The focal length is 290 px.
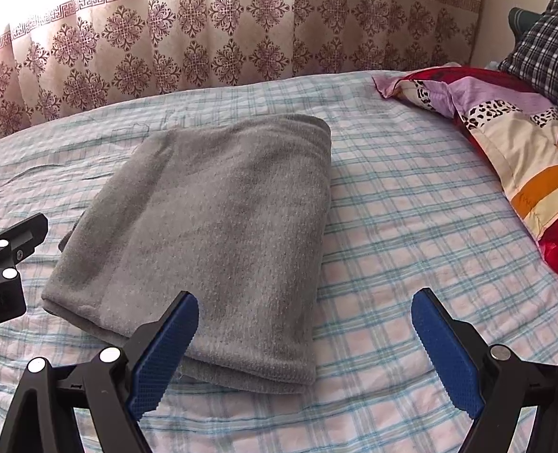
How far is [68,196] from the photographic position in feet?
1.184

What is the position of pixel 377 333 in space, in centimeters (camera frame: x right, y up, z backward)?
(7.7, -8.6, -21.3)

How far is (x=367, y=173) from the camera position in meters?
0.348

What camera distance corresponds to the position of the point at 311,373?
0.183 m

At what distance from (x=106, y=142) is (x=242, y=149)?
1.093 feet

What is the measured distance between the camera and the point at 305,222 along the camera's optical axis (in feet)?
0.782

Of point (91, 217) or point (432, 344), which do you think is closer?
point (432, 344)

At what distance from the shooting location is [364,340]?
0.211 meters

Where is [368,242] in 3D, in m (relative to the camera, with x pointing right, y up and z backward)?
(0.087, -0.016, -0.279)

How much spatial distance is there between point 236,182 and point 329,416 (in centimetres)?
20.9

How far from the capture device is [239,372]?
0.178 m

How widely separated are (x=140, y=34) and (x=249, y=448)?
0.949m

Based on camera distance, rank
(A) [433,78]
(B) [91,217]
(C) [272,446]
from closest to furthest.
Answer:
(C) [272,446] < (B) [91,217] < (A) [433,78]

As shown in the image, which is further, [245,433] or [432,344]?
[245,433]

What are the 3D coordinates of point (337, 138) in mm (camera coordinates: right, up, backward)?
(86, 132, -420)

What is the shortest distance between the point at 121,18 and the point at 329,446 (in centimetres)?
99.6

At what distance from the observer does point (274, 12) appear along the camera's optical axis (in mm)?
660

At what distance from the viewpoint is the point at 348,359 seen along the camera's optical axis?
201mm

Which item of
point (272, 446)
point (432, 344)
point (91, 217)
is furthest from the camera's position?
point (91, 217)

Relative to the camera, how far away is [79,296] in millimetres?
203

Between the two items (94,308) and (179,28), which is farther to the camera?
(179,28)

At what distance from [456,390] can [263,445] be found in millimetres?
148

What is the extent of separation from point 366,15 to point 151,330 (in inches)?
37.54
